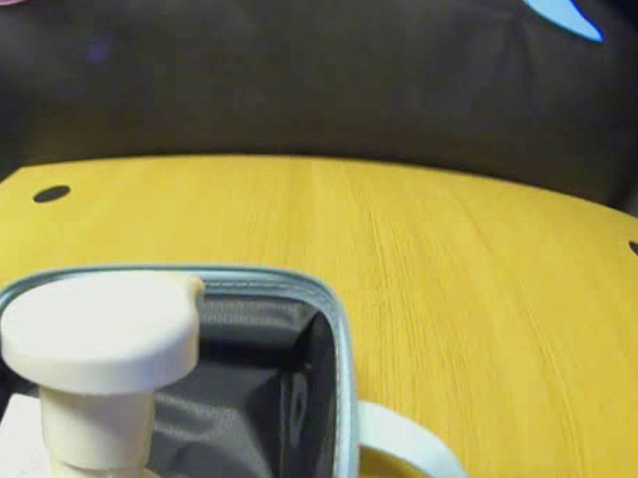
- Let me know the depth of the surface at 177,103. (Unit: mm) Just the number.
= 596
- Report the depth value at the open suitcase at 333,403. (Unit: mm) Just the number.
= 208
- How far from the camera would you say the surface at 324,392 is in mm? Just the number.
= 233
